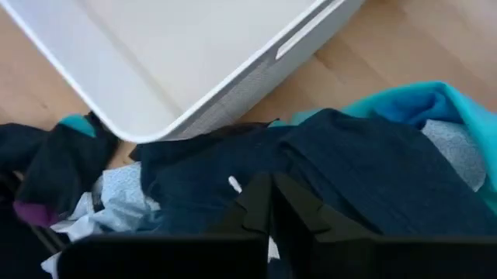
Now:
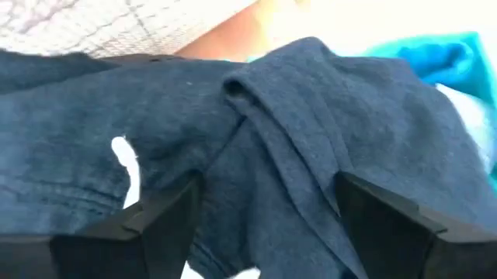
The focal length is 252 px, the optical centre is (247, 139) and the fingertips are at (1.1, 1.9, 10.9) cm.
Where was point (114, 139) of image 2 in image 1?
[229, 178]
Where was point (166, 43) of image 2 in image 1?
[236, 113]
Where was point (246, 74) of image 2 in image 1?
[289, 138]
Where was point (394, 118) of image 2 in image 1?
[380, 151]
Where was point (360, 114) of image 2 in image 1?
[356, 152]
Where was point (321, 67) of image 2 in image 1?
[329, 129]
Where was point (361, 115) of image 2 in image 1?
[357, 153]
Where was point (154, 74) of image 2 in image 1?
[240, 142]
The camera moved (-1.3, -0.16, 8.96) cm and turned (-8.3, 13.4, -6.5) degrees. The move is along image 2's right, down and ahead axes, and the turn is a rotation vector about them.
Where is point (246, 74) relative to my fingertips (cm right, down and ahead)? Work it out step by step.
Match in image 1: (289, 138)
Lens distortion: small
Corrected for the turn = (289, 138) rotated by (8.3, -13.4, 6.5) degrees = (232, 103)
Shift in y = 103 - 74 = 29 px
Pixels from centre = 103 - 139 = -36 px
Depth = (focal length * move down - pixels from centre * move ahead) / shift = (252 * (-0.16) - (-36) * 8.96) / 29 = (-40.32 - (-322.56)) / 29 = 282.24 / 29 = 9.7 cm
Right of the camera = (x - centre x) * depth / focal length = (246 - 247) * 9.7 / 252 = 0.0 cm
Down from the camera = (y - centre y) * depth / focal length = (74 - 139) * 9.7 / 252 = -2.5 cm
Offset = (right, down, depth) - fingertips = (0.0, -2.5, 9.7) - (1.1, 1.9, 10.9) = (-1.1, -4.4, -1.2) cm
If I closed now, would that point be between the fingertips? no
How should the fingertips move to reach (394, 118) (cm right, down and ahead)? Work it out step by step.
Match in image 1: (380, 151)
Lens distortion: small
Corrected for the turn = (380, 151) rotated by (8.3, -13.4, 6.5) degrees = (312, 125)
Shift in x = 312 - 394 = -82 px
Pixels from centre = 312 - 247 = 65 px
Depth = (focal length * move right - pixels from centre * move ahead) / shift = (252 * (-1.3) - 65 * 8.96) / (-82) = (-327.6 - 582.4) / (-82) = -910 / (-82) = 11.1 cm
Right of the camera = (x - centre x) * depth / focal length = (394 - 247) * 11.1 / 252 = 6.5 cm
Down from the camera = (y - centre y) * depth / focal length = (118 - 139) * 11.1 / 252 = -0.9 cm
Offset = (right, down, depth) - fingertips = (6.5, -0.9, 11.1) - (1.1, 1.9, 10.9) = (5.4, -2.8, 0.2) cm
If I closed now, would that point be between the fingertips? no
